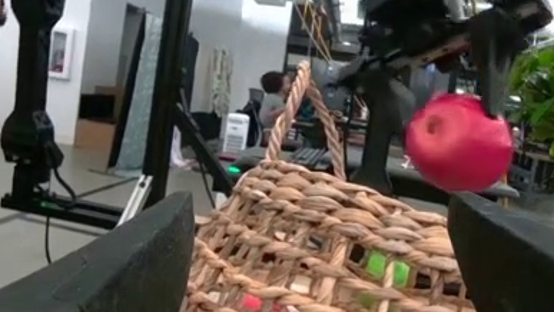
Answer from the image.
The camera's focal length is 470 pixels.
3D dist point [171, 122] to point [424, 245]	62.2 cm
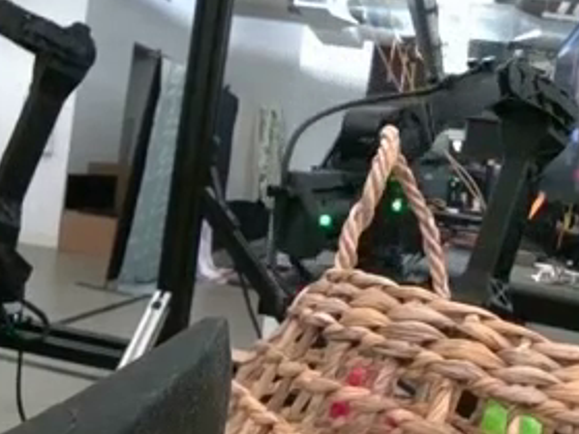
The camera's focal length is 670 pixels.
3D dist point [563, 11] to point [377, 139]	504.8 cm
